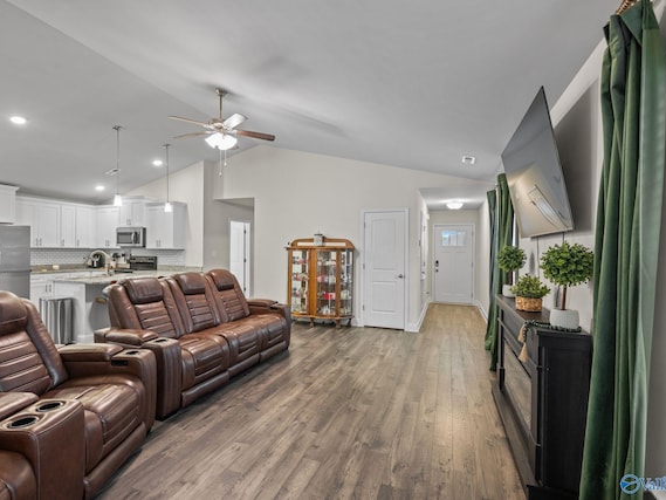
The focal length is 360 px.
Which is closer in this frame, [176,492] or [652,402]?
[652,402]

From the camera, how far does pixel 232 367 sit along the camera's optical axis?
11.5 feet

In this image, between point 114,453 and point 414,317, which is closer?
point 114,453

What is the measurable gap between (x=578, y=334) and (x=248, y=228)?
8187 mm

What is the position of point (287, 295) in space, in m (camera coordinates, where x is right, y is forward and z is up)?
(-0.85, 6.56, -0.84)

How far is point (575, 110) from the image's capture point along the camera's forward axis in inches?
95.2

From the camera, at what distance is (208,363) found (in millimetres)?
3135

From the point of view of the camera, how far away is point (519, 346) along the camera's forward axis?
98.0 inches

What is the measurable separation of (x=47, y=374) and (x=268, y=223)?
482 cm

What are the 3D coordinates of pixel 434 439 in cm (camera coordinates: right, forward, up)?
(71, 257, -134)

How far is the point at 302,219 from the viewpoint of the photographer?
657cm

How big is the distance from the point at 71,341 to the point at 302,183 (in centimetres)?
425

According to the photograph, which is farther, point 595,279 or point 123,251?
point 123,251

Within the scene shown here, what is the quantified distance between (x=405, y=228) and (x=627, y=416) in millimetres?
4635

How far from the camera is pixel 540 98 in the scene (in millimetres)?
2101

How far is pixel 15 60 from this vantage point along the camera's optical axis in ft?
11.3

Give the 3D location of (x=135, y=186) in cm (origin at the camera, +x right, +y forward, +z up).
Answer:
(-418, 739, 133)

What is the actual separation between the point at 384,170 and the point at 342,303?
2.37m

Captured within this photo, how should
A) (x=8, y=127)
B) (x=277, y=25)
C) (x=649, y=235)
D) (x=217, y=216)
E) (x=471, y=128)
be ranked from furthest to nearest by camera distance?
(x=217, y=216)
(x=8, y=127)
(x=471, y=128)
(x=277, y=25)
(x=649, y=235)

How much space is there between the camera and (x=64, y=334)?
451cm

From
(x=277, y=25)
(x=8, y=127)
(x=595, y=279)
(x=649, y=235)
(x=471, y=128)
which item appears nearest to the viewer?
(x=649, y=235)

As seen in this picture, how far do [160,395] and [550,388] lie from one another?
256 cm

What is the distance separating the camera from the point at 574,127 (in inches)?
96.0
